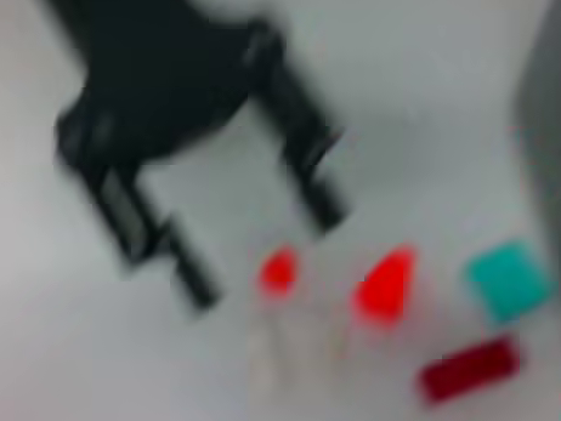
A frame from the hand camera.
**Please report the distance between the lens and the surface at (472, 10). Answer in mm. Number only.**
444

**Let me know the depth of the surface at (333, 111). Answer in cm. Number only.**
41.2

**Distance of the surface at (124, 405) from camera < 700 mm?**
yep

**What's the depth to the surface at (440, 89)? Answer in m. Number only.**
0.418

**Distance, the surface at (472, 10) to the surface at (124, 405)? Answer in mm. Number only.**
299

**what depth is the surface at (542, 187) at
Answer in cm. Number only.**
38.1

